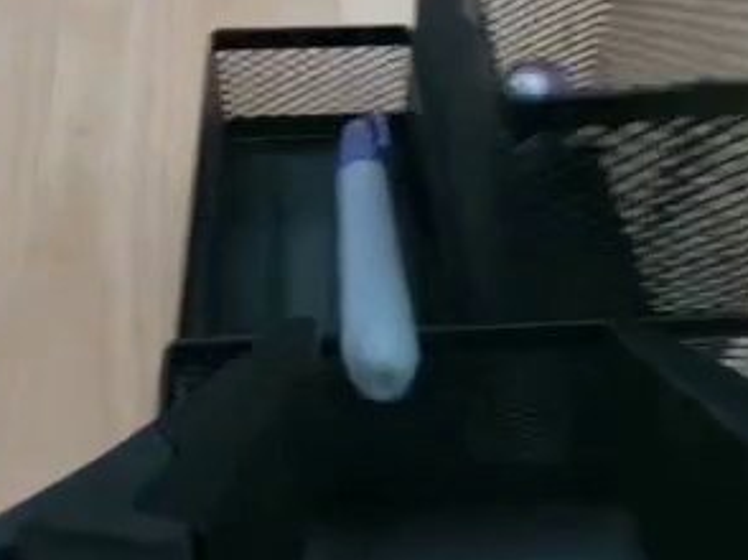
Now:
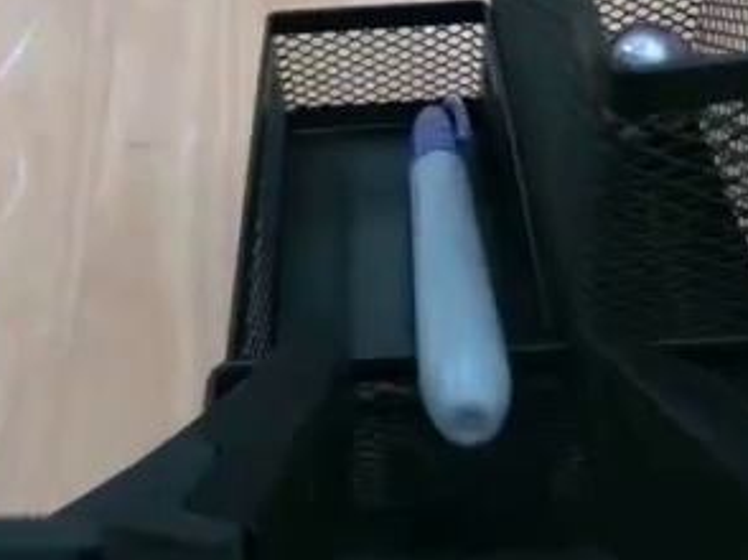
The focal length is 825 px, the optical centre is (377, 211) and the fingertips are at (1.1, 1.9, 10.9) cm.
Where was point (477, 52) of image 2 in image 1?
[399, 72]
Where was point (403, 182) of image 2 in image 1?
[330, 186]
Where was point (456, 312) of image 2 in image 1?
[377, 302]
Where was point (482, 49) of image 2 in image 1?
[404, 69]
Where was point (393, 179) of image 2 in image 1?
[321, 183]
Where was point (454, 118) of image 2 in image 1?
[376, 130]
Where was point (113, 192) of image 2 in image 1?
[57, 177]
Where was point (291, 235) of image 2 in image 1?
[229, 230]
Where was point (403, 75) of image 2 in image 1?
[332, 90]
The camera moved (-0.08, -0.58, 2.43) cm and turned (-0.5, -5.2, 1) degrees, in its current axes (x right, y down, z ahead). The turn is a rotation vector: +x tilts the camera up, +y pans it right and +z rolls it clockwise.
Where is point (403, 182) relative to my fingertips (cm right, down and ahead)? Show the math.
Match in image 1: (330, 186)
Lens distortion: small
Without the rotation = (330, 186) rotated by (0.5, 5.2, -1) degrees = (404, 179)
Shift in y = 179 - 182 = -3 px, too small to triangulate
Estimated depth: about 19.7 cm
Right of the camera = (x - centre x) * depth / focal length = (403 - 377) * 19.7 / 825 = 0.6 cm
Down from the camera = (y - centre y) * depth / focal length = (182 - 211) * 19.7 / 825 = -0.7 cm
From the fingertips = (right, down, depth) - fingertips = (0.6, -0.7, 19.7) - (1.1, 1.9, 10.9) = (-0.5, -2.6, 8.8) cm
Between the fingers? no
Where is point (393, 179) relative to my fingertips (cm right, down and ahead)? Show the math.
Match in image 1: (321, 183)
Lens distortion: small
Without the rotation = (321, 183) rotated by (0.5, 5.2, -1) degrees = (395, 176)
Shift in y = 176 - 179 = -3 px, too small to triangulate
Estimated depth: about 19.8 cm
Right of the camera = (x - centre x) * depth / focal length = (393 - 377) * 19.8 / 825 = 0.4 cm
Down from the camera = (y - centre y) * depth / focal length = (179 - 211) * 19.8 / 825 = -0.8 cm
From the fingertips = (right, down, depth) - fingertips = (0.4, -0.8, 19.8) - (1.1, 1.9, 10.9) = (-0.7, -2.7, 8.9) cm
Between the fingers? no
